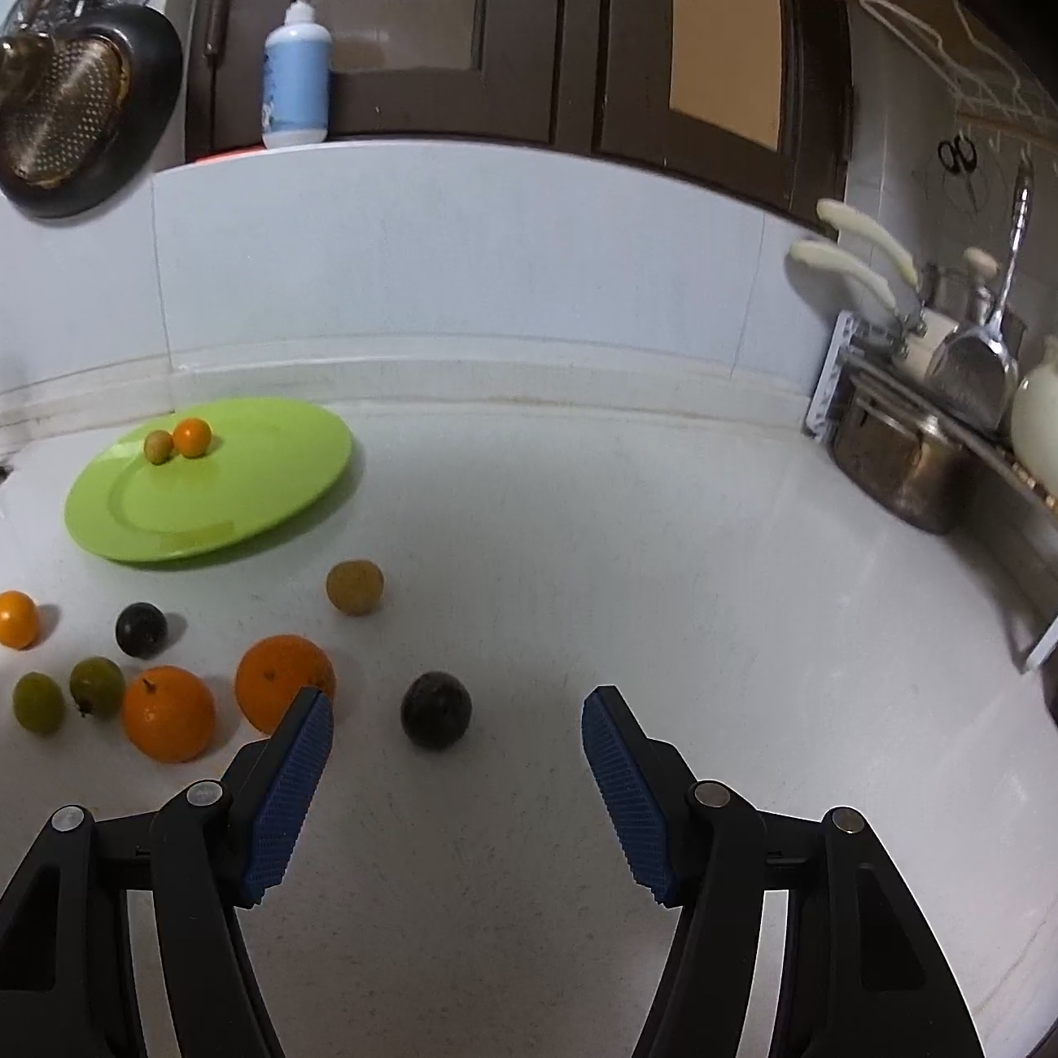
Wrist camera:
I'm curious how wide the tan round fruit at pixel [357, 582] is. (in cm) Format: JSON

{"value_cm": 2.8}

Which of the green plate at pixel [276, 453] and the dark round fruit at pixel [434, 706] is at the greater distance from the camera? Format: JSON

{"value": "green plate"}

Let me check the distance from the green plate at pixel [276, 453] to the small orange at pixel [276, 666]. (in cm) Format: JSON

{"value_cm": 22.4}

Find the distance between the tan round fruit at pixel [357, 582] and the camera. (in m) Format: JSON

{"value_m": 0.232}

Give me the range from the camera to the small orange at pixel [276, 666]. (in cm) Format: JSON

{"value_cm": 17.7}

